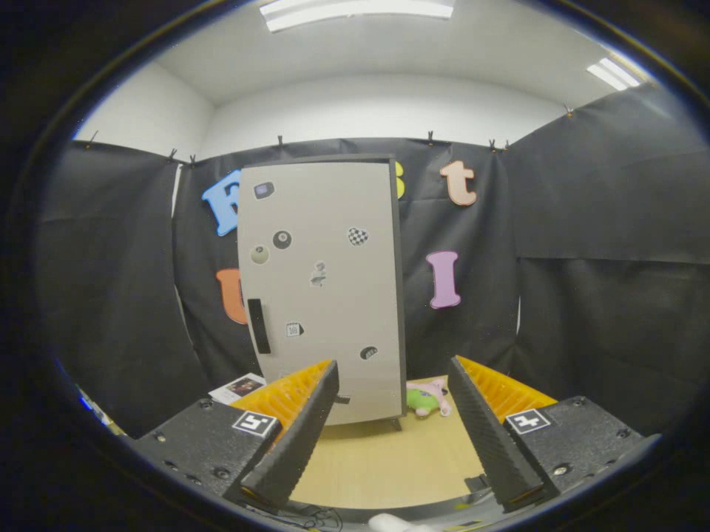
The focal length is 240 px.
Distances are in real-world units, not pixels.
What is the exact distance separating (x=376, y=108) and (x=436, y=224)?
0.893 meters

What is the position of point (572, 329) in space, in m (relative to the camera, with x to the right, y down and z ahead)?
(0.977, 0.342, 0.704)

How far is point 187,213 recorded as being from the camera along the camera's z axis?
100.3 cm

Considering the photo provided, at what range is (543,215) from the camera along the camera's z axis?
2.810 ft

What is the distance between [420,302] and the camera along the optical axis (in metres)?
1.093

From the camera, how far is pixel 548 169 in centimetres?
76.1

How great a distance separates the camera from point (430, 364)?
110.7 cm

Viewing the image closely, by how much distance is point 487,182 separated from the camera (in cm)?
105.5

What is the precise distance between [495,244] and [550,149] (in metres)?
0.675

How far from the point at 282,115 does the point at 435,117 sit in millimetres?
937

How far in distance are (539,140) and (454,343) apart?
1.330 metres

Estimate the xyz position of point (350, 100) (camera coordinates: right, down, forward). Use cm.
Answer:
(-7.2, -117.7, 112.3)

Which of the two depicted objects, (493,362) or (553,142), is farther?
(493,362)

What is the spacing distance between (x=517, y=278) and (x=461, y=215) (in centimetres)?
50.2

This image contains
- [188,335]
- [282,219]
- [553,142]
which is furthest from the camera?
[188,335]

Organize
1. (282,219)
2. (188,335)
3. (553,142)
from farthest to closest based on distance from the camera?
(188,335)
(553,142)
(282,219)

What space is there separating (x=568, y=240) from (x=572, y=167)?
0.393m

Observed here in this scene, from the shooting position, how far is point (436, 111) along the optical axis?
1.091 meters

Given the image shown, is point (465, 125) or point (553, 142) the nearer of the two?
point (553, 142)

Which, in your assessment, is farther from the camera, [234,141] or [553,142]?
[234,141]

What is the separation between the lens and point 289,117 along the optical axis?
1140mm

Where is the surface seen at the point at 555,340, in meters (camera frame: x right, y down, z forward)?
(0.966, 0.425, 0.796)

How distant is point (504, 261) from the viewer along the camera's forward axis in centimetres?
106.7
